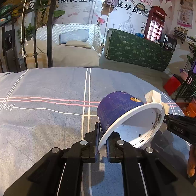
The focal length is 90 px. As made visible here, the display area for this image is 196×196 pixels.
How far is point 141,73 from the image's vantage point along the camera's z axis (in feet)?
5.65

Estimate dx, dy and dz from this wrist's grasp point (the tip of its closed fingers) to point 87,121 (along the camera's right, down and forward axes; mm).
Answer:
(-30, 14, 75)

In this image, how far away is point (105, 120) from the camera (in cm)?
9.5

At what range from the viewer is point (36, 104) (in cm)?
21.6

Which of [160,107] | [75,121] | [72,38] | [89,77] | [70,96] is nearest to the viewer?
[160,107]

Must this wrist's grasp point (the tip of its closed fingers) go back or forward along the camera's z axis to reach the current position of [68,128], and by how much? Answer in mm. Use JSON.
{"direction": "forward", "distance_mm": 55}

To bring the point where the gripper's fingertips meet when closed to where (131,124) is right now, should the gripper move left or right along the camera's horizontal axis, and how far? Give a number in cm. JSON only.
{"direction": "right", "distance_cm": 4.3}

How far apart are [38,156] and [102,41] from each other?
4.591 ft

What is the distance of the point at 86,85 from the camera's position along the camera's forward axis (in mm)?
303

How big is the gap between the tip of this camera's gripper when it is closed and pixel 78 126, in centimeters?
8.2

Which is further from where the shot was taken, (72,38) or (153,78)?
(153,78)

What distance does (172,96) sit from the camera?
49.54 inches

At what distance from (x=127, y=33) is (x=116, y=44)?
362 mm

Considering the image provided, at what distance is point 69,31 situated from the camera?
3.939 feet

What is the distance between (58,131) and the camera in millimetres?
173

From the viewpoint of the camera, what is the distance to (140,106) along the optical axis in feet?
0.25

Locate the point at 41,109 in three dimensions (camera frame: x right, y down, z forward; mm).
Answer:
(-146, 27, 208)

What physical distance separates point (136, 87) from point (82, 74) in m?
0.22

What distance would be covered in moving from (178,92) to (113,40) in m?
1.62

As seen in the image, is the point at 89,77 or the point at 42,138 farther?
the point at 89,77

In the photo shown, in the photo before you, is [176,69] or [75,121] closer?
[75,121]

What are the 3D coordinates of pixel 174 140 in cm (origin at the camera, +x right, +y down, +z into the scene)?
(21.7, 12.0, 17.7)

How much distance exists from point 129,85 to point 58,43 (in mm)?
1527

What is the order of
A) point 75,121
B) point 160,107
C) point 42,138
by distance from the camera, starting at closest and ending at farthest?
point 160,107 → point 42,138 → point 75,121

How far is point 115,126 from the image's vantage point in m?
0.07

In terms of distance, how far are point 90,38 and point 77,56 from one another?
2.059ft

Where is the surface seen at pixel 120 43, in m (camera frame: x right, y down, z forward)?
(0.477, -1.190, 1.729)
